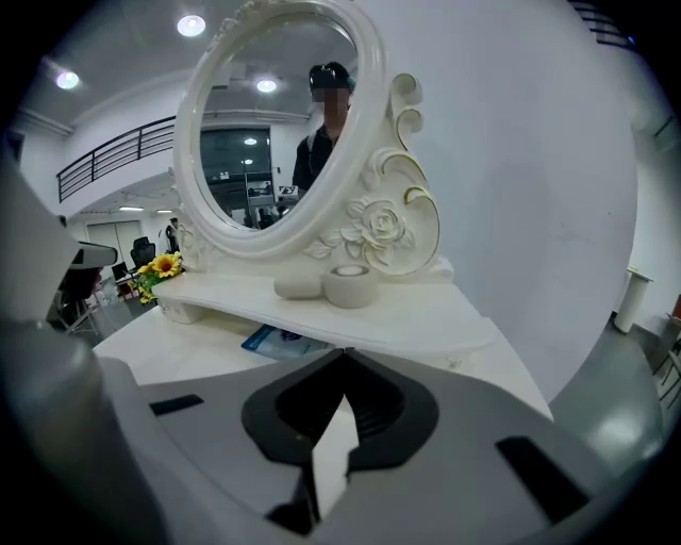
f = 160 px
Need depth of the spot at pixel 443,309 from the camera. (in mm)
~182 mm
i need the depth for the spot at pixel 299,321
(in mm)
~181 mm
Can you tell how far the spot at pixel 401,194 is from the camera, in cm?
~21.1 cm
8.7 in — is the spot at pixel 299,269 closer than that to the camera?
No
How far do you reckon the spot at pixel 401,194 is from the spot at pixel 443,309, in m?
~0.166 m
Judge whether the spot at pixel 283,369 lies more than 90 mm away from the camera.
No
